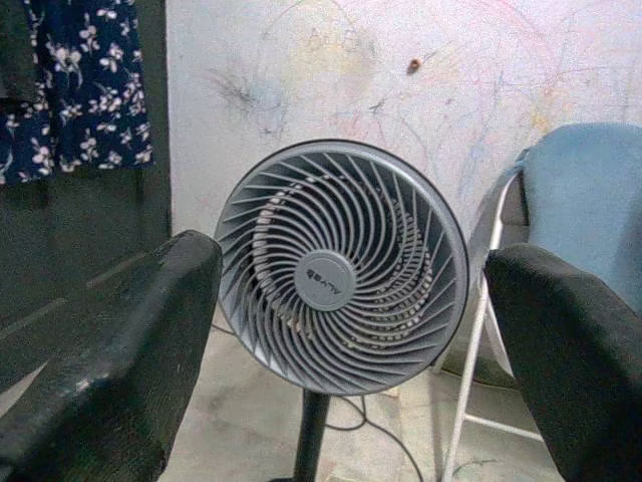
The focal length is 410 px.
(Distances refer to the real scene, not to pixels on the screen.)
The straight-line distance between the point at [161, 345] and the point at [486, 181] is 42.2 inches.
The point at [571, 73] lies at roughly 35.5 inches from the camera.
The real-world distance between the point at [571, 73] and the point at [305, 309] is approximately 34.1 inches.
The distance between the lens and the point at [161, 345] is 2.5 inches.
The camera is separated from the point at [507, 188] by 36.0 inches.
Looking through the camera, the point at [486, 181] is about 40.5 inches away.
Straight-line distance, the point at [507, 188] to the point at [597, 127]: 8.2 inches.
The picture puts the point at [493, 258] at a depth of 3.8 inches.
